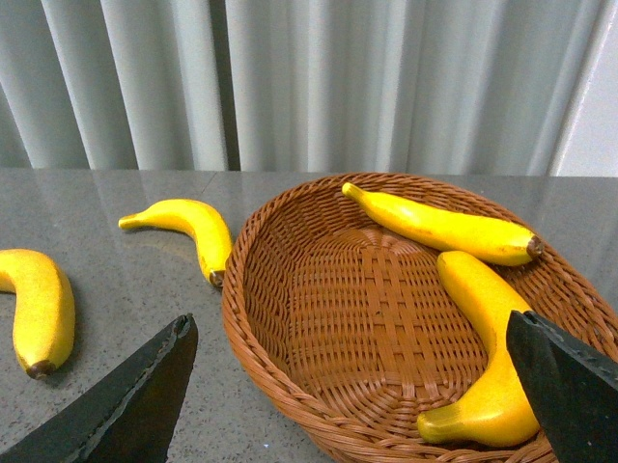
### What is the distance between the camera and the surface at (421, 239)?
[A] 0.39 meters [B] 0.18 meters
[A]

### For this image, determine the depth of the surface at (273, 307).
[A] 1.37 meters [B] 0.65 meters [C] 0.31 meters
[C]

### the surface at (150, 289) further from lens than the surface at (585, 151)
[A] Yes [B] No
[B]

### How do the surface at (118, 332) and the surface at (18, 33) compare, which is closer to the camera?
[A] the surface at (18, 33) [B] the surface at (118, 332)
[B]

